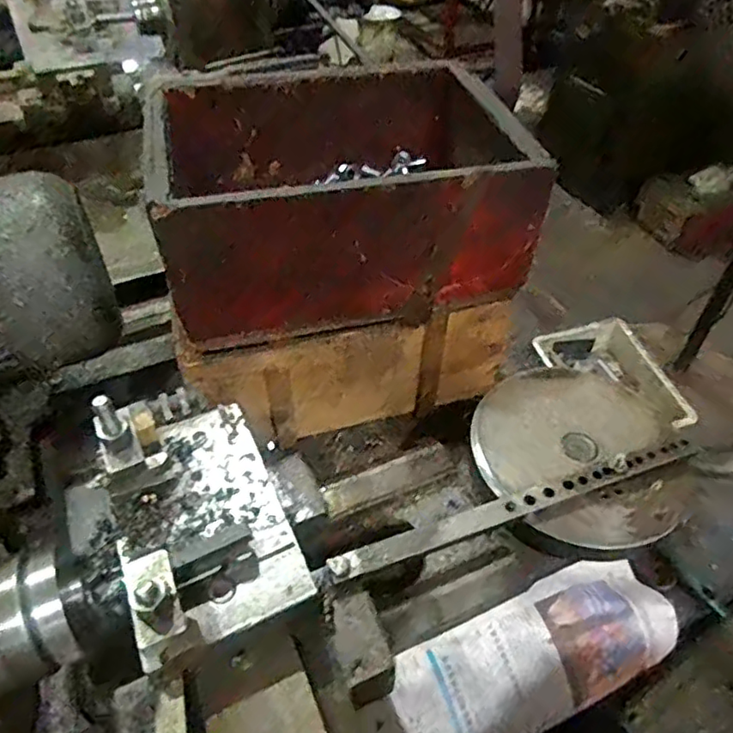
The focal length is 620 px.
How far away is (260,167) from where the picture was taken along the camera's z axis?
70.6 cm

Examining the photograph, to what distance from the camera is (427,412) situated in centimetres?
75.0

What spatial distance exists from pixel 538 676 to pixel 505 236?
39.9 centimetres

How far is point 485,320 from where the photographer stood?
2.186ft

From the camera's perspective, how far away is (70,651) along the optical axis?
348mm

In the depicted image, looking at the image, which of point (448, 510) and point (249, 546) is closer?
point (249, 546)

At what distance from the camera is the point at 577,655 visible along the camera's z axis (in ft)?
1.78

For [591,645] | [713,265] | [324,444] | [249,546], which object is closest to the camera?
[249,546]

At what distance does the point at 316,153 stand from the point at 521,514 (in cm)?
46.4

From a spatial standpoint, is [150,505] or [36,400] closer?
[150,505]

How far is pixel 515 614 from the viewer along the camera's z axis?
551 mm

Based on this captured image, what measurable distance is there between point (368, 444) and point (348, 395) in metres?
0.07

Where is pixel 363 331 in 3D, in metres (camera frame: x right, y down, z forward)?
(-0.003, -0.035, 0.626)

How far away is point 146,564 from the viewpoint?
1.231ft

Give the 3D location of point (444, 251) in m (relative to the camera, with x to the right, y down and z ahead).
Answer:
(0.073, -0.108, 0.578)

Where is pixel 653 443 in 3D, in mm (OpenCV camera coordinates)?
(253, 68, 543)

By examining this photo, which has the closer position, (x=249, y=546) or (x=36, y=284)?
(x=249, y=546)

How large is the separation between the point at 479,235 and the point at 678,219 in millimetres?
1924

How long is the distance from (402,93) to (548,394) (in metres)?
0.40

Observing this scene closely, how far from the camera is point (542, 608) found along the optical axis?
55.2cm

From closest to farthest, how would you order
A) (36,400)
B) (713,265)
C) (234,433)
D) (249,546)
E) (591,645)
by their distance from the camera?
(249,546)
(234,433)
(591,645)
(36,400)
(713,265)

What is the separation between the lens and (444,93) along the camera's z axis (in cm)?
72.6

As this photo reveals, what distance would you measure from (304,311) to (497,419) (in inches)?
8.11
